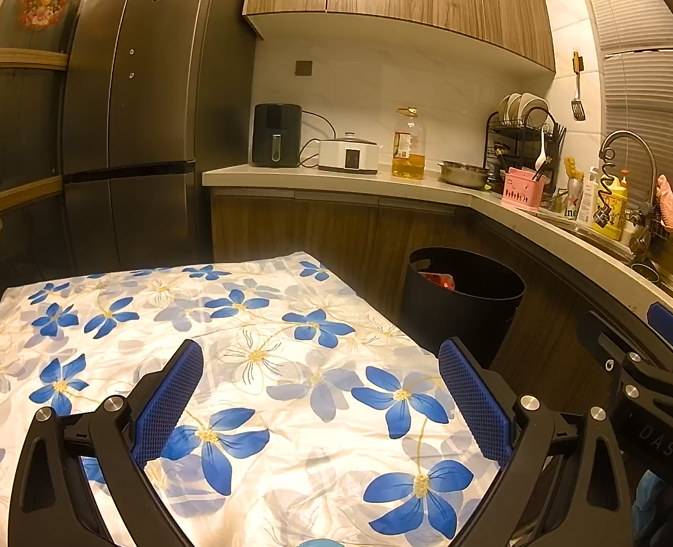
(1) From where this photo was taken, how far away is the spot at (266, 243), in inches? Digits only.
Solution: 40.5
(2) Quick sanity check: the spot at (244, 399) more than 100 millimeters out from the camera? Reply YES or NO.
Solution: YES.
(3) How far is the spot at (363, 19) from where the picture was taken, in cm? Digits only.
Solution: 87.7
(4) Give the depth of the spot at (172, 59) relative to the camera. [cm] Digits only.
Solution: 62.0
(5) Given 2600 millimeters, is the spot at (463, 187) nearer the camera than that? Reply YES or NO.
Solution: YES.
